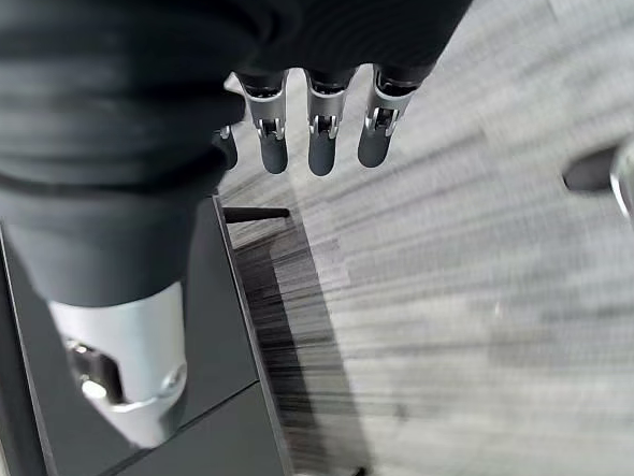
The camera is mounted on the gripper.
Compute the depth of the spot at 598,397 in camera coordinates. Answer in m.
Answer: The camera is 0.522 meters from the spot at 598,397.
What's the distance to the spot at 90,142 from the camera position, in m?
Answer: It's 0.049 meters away.
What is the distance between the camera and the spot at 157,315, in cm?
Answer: Around 6.9 centimeters.
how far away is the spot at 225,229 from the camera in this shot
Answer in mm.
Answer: I'd estimate 594 millimeters.
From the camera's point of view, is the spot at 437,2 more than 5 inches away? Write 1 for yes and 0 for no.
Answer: 0
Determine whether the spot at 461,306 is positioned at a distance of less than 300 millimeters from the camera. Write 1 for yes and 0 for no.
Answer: 0
